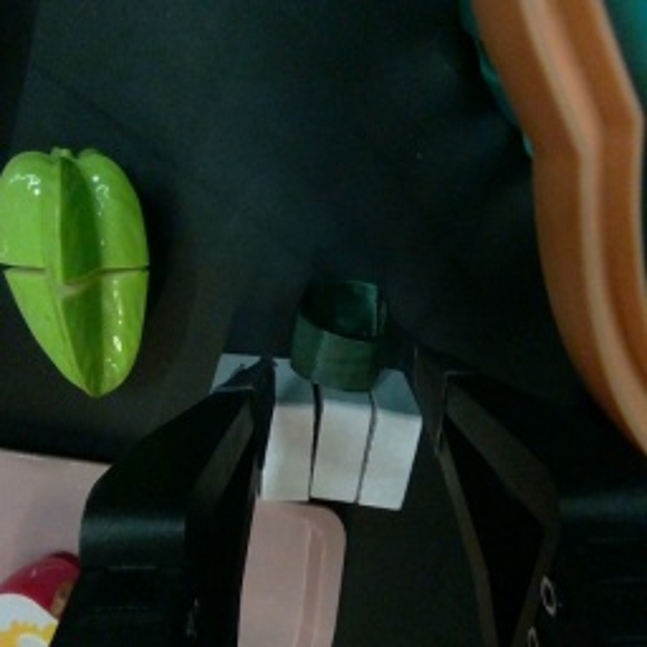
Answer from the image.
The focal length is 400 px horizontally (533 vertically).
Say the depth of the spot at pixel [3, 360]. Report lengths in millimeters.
189 millimeters.
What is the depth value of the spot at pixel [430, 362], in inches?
5.1 inches.
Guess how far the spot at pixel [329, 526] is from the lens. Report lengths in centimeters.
21.9 centimeters.
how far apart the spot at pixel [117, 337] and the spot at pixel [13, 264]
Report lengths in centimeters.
3.9 centimeters.
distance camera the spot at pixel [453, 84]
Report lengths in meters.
0.178 meters.
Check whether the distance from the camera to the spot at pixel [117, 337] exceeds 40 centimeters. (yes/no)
No.
